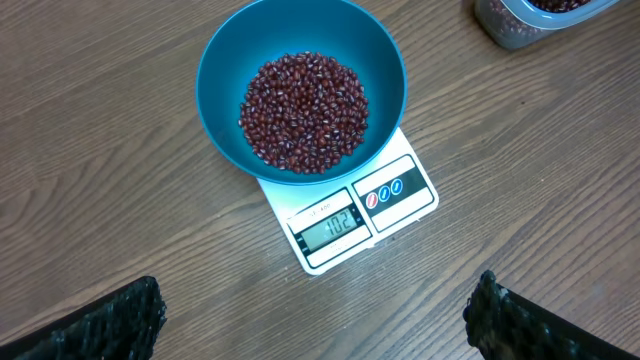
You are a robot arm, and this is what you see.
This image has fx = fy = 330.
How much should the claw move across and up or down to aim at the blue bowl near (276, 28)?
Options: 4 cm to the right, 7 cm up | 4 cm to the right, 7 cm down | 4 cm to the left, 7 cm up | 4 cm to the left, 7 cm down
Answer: 4 cm to the left, 7 cm up
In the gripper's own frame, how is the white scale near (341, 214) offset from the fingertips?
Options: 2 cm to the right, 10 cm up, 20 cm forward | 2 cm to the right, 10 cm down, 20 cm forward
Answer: 2 cm to the right, 10 cm down, 20 cm forward
